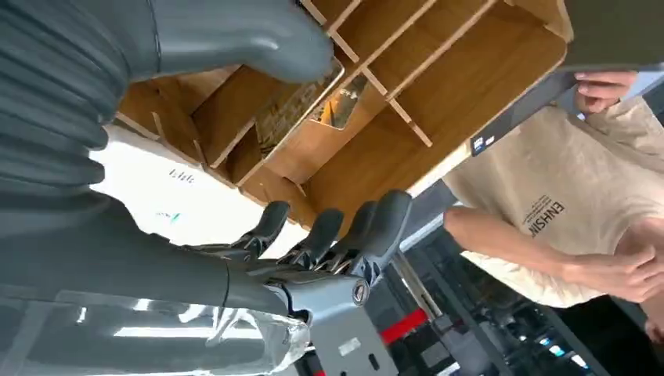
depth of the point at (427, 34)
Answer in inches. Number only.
9.5
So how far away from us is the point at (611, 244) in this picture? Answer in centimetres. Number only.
63.2
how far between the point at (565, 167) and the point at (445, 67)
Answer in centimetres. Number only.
52.6
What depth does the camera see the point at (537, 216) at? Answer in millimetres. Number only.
697
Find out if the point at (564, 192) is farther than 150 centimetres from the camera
no
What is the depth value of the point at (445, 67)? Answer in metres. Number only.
0.296
